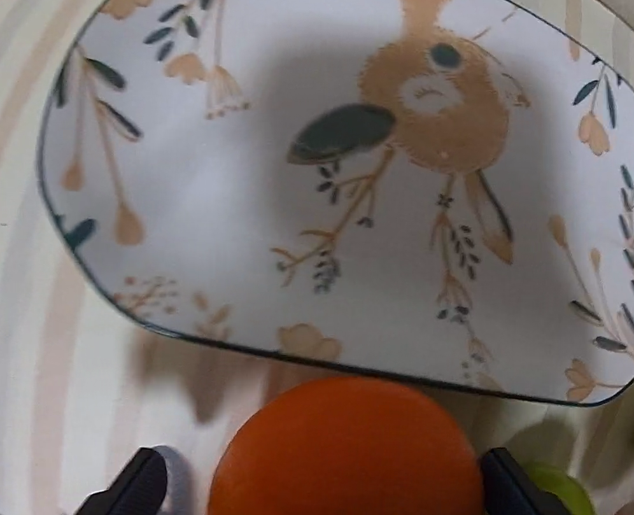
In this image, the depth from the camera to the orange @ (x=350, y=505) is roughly 7.2 centimeters.
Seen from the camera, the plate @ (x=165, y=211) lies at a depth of 12.1 centimeters.
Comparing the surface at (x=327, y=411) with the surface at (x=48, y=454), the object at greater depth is the surface at (x=48, y=454).
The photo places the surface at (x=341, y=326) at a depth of 12.0 centimeters.
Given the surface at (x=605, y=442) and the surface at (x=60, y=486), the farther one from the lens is the surface at (x=605, y=442).
